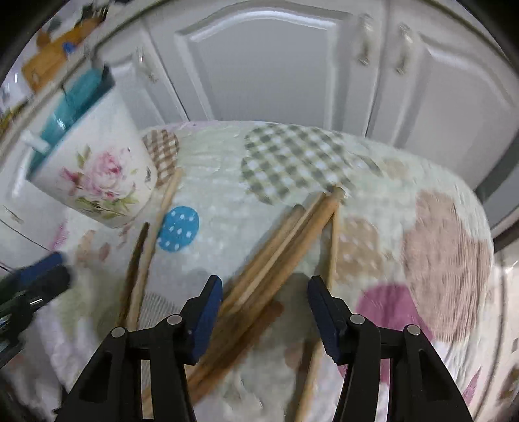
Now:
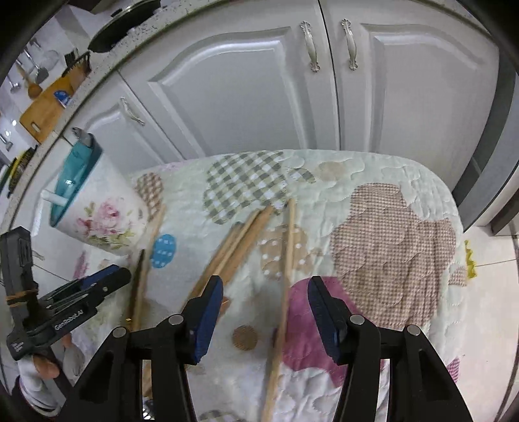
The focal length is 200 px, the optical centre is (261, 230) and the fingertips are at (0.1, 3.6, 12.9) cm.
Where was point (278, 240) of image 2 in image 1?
[348, 235]
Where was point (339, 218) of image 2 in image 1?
[407, 222]
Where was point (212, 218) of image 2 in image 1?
[255, 194]
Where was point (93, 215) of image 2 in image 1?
[86, 167]
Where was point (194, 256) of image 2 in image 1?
[227, 241]
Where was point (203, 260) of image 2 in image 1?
[242, 248]
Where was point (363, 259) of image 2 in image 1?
[428, 268]
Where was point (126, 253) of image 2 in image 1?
[121, 225]
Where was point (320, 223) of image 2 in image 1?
[390, 223]
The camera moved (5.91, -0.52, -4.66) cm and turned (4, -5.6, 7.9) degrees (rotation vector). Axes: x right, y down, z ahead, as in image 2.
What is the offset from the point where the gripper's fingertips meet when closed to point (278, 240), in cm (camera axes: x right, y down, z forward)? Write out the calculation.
Same point in image 1: (348, 235)
Lens distortion: small
Corrected for the turn = (348, 235) rotated by (-4, 5.6, -7.9) degrees = (373, 236)
Disparity in x = 373 - 278 = 95 px
Pixels from centre = 373 - 261 = 112 px
Depth = (focal length · move right - pixels from centre · move ahead) / disparity = (200 · 5.91 - 112 · (-4.66)) / 95 = (1182 - (-521.92)) / 95 = 1703.92 / 95 = 17.9 cm
Right of the camera = (x - centre x) · depth / focal length = (278 - 261) · 17.9 / 200 = 1.5 cm
Down from the camera = (y - centre y) · depth / focal length = (240 - 230) · 17.9 / 200 = 0.9 cm
From the fingertips = (right, down, depth) - fingertips = (1.5, 0.9, 17.9) - (0.1, 3.6, 12.9) = (1.4, -2.7, 5.0) cm
If I closed now, would that point be between the fingertips? no
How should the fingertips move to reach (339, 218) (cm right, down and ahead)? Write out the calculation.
Same point in image 1: (407, 222)
Lens distortion: too large to triangulate
Estimated depth ≈ 16.3 cm
Right of the camera ≈ 6.7 cm
Down from the camera ≈ -1.0 cm
From the fingertips = (right, down, depth) - fingertips = (6.7, -1.0, 16.3) - (0.1, 3.6, 12.9) = (6.6, -4.6, 3.4) cm
If I closed now, would that point be between the fingertips? no
